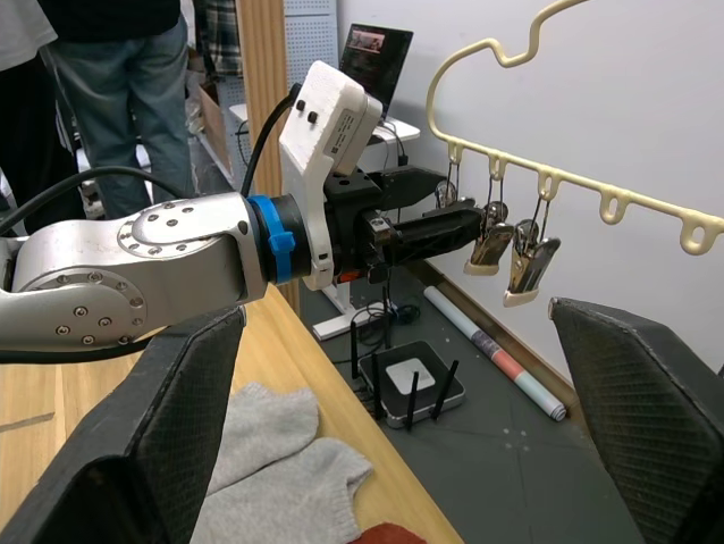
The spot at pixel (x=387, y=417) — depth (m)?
1.068 m.

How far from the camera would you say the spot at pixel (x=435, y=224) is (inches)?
9.9 in.

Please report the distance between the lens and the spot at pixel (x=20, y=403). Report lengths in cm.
39.2 cm.

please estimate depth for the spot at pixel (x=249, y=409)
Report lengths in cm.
38.4 cm.

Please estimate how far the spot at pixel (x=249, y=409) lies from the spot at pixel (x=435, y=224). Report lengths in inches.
9.5 in.

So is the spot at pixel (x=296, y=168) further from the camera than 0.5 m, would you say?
No.

